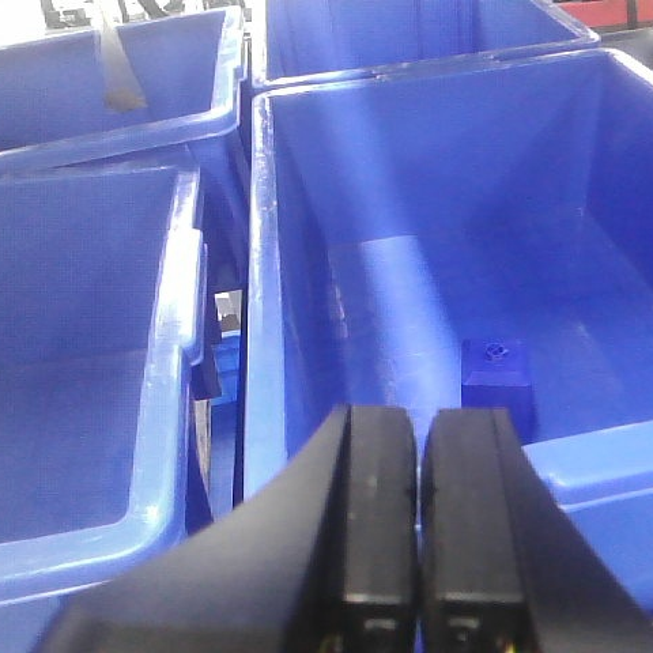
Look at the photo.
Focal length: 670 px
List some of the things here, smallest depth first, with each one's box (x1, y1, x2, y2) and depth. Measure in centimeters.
small blue block: [461, 339, 535, 442]; 41.7 cm
blue plastic bin: [252, 0, 599, 93]; 101.9 cm

